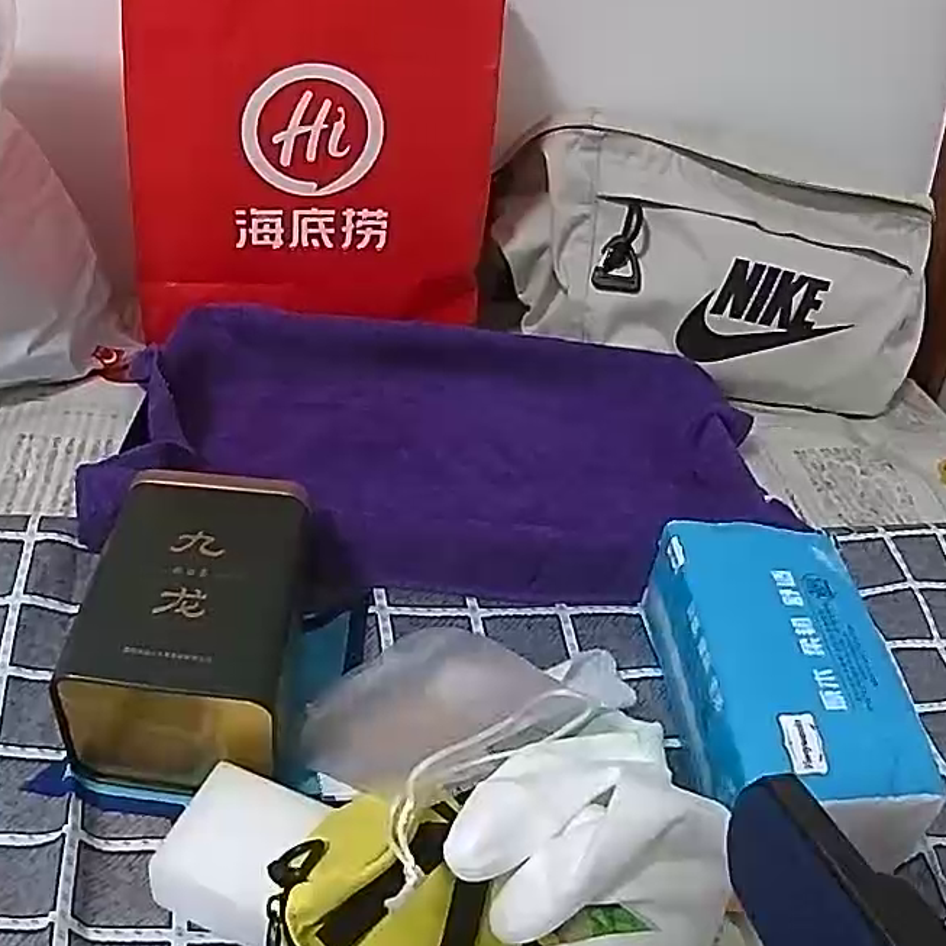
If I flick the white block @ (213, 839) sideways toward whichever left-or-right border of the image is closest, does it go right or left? left
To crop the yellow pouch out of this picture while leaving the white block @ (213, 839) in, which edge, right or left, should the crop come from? right
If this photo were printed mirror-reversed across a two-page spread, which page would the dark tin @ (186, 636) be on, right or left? right
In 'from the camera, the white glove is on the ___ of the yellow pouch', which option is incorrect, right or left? left
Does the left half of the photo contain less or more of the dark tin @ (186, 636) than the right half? more
